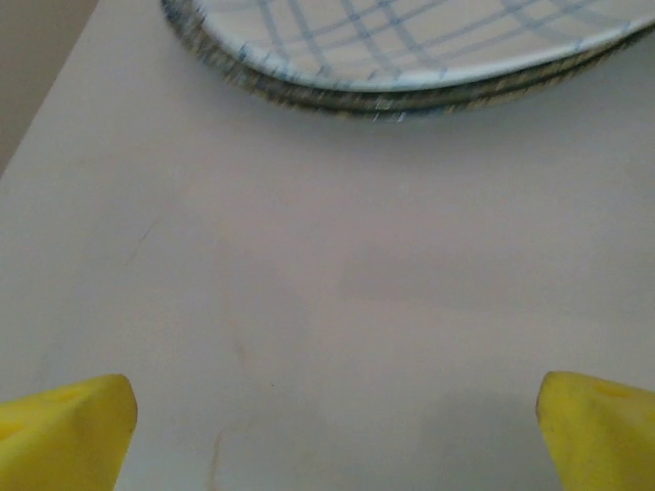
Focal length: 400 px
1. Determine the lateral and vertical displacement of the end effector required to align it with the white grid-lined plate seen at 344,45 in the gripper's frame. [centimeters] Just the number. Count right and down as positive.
[0.4, -7.4]
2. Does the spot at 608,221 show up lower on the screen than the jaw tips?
no
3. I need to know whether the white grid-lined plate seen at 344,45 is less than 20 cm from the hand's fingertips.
yes
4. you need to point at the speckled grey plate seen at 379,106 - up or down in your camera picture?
up
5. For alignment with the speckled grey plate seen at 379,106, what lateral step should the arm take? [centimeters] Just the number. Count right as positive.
1.6
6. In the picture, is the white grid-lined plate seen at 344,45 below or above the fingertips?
above
